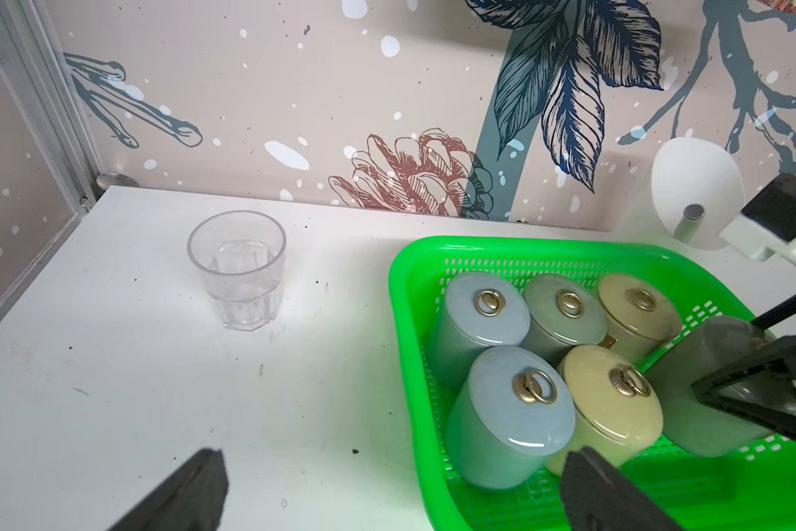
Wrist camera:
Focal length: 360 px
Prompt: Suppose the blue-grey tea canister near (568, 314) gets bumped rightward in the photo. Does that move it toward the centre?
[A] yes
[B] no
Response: B

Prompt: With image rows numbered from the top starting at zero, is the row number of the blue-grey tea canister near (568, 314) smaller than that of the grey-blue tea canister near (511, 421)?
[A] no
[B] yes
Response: B

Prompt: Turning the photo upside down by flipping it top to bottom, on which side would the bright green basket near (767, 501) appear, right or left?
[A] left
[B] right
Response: B

